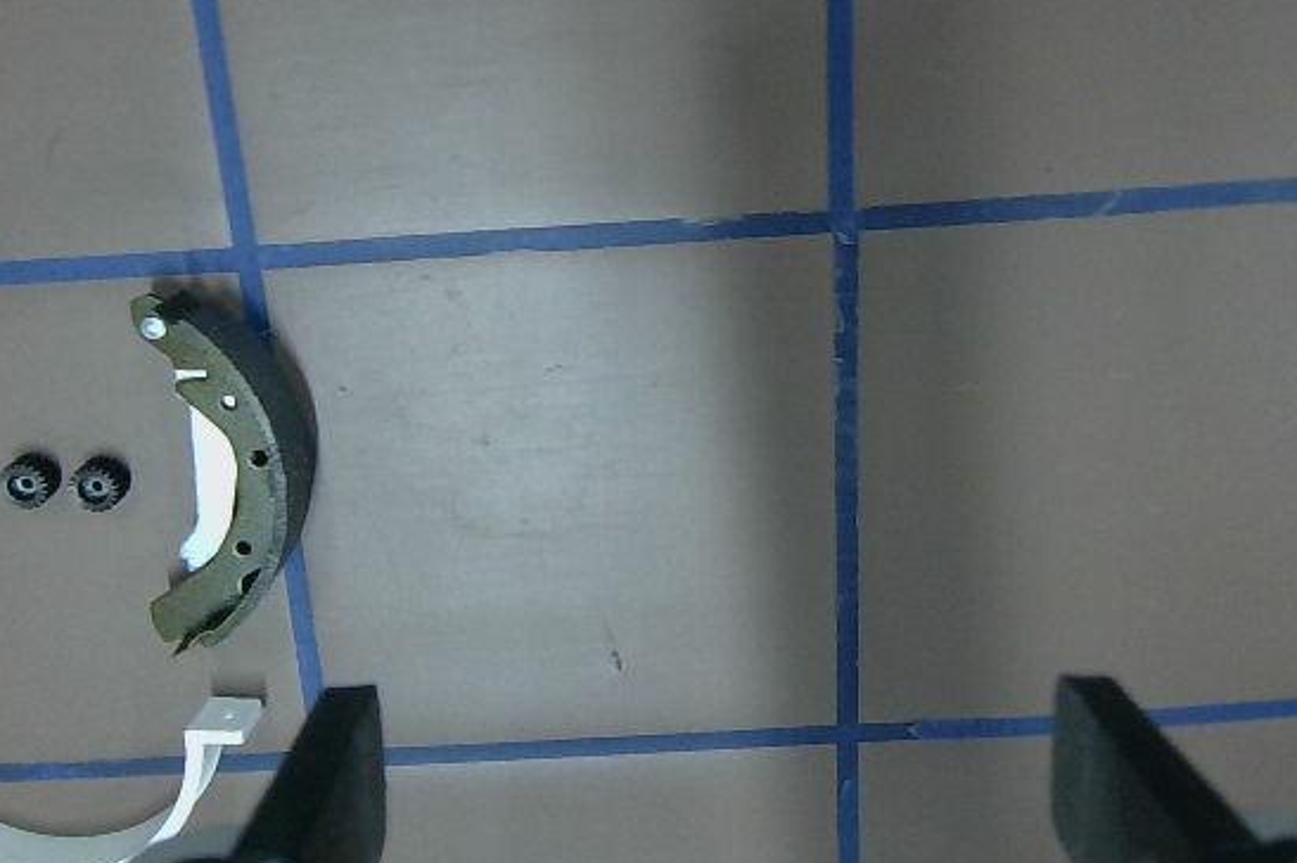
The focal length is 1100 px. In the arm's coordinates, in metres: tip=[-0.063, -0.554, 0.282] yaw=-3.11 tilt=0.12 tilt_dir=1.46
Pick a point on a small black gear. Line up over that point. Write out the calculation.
Small black gear: pixel (100, 482)
Spot straight below the gripper: (671, 284)
Offset right in the picture ≈ -0.242 m
Offset up in the picture ≈ -0.079 m
Picture right, in the arm's axes = (cos(yaw), sin(yaw)) = (cos(-3.11), sin(-3.11)) = (-1.000, -0.032)
Picture up, in the arm's axes = (-sin(yaw), cos(yaw)) = (0.032, -1.000)
Move = offset right × picture right + offset up × picture up = -0.242 × (-1.000, -0.032) + (-0.079) × (0.032, -1.000) = (0.239, 0.087) m
Goal = tip + move = (-0.063, -0.554) + (0.239, 0.087) = (0.176, -0.467) m
Distance to move = √(0.239² + 0.087²) = 0.254 m
Lined up before moving (within 0.02 m)? 0.254 ≥ 0.02, so no
